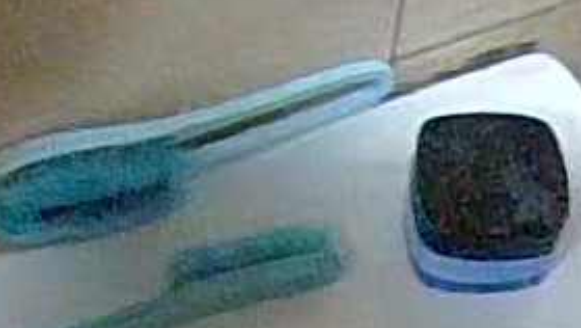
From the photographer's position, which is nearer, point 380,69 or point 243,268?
point 243,268

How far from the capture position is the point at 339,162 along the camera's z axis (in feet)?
1.82

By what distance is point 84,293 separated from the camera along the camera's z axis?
544 mm

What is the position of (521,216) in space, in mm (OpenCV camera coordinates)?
(97, 22, 494)

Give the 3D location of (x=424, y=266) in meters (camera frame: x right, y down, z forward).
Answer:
(0.057, 0.044, 0.499)

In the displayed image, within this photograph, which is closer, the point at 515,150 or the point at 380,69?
the point at 515,150

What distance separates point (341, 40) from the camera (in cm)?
54.6

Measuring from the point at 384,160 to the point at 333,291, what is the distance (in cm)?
8.2

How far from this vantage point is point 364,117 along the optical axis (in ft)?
1.82

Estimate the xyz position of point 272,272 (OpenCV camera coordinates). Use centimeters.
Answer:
(-0.8, 4.7, 49.9)

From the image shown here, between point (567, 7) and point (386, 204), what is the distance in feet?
0.45

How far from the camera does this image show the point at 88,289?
0.54 meters

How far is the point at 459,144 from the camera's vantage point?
1.636 feet

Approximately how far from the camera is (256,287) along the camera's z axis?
499 mm

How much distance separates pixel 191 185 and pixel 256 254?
1.86 inches

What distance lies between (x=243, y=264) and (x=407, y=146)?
11.2 centimetres

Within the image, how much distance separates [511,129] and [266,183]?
4.55 inches

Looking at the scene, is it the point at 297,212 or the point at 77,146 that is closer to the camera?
the point at 77,146

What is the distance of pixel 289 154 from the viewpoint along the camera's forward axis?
54.7 cm

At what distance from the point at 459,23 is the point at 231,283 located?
169 millimetres

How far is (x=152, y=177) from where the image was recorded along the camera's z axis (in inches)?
19.86
